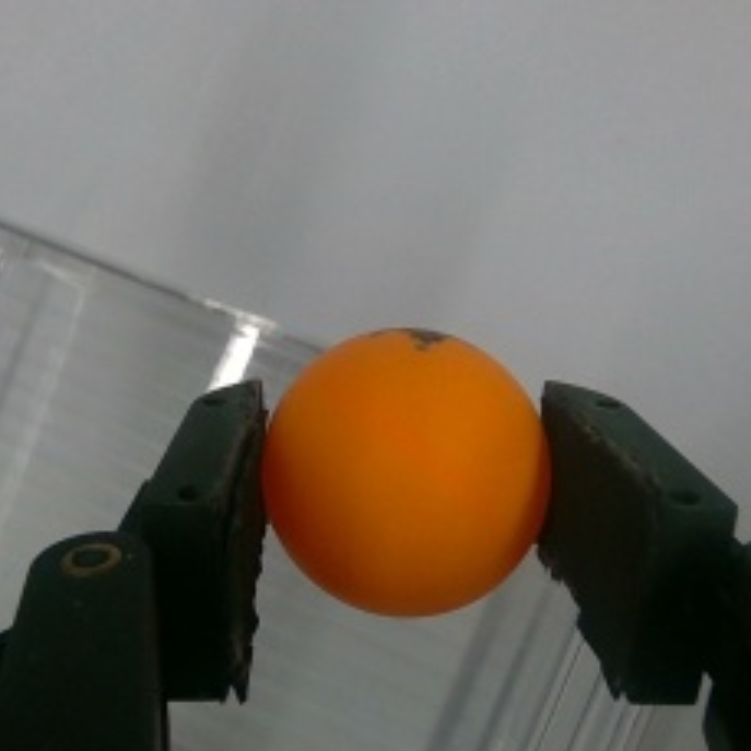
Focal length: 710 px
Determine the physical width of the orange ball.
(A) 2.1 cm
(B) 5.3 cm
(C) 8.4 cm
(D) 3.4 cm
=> (D) 3.4 cm
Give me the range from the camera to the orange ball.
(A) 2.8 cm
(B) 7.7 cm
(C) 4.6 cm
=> (B) 7.7 cm
